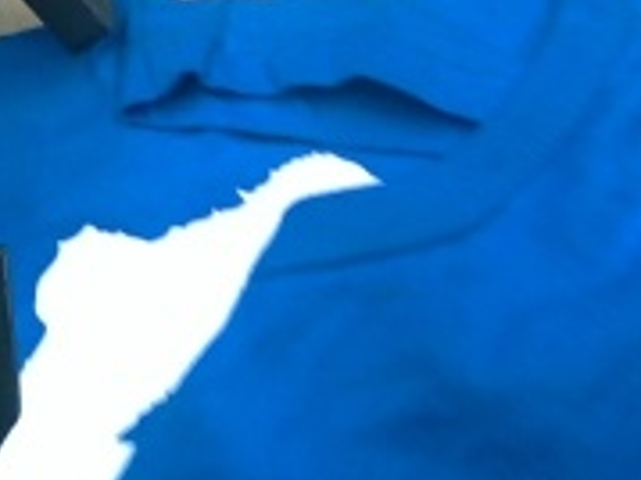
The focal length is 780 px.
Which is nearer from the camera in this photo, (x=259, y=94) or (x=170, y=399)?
(x=170, y=399)

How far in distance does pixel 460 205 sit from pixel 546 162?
24 millimetres

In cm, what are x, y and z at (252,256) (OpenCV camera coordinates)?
(-1.4, 0.3, 16.4)

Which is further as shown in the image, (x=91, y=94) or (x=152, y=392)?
(x=91, y=94)

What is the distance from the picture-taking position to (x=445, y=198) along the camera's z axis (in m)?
0.173

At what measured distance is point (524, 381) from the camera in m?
0.152

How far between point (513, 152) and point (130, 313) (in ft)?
0.302

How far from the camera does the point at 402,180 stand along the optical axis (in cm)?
17.5

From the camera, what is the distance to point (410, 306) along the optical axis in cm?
15.9

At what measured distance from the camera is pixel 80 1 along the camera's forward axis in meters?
0.181

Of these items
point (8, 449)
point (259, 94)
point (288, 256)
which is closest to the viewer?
point (8, 449)

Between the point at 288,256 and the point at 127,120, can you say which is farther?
the point at 127,120

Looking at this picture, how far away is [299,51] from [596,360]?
96 mm

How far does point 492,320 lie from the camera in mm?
158

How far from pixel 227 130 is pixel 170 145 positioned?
0.046 feet

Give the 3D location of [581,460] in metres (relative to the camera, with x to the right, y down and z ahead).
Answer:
(0.047, 0.040, 0.144)

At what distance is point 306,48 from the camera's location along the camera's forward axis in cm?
18.7

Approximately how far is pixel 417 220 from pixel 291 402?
0.049 metres

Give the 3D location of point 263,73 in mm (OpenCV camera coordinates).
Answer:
(-14, -40, 186)

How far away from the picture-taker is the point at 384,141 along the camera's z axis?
18.1 cm

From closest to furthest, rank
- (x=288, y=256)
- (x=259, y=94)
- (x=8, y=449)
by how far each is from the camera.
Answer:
(x=8, y=449), (x=288, y=256), (x=259, y=94)

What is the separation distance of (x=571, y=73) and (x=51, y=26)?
0.129m

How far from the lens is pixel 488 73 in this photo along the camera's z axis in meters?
0.185
